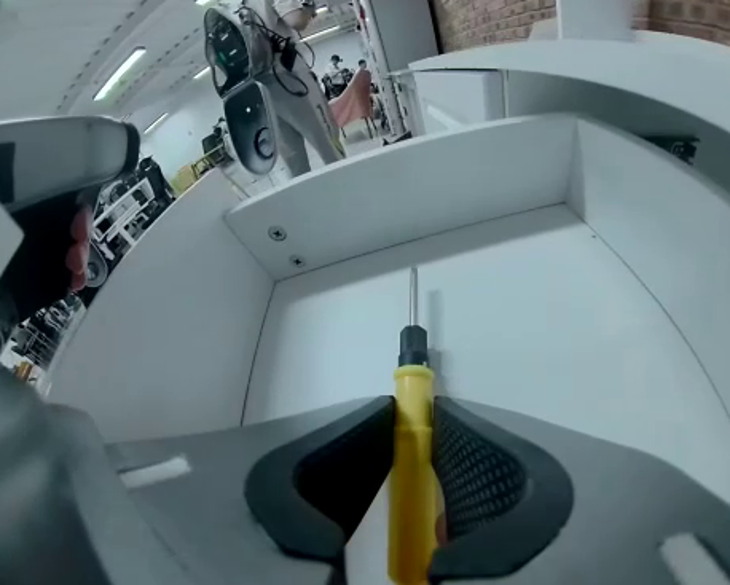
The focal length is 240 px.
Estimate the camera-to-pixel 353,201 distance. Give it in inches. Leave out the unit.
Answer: 7.4
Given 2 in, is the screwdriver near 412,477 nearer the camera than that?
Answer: no
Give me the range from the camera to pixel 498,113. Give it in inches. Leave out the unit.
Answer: 6.0
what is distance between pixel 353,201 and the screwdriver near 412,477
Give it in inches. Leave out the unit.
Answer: 7.3
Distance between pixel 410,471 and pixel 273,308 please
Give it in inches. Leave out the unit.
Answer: 7.3
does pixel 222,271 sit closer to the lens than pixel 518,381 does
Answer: no
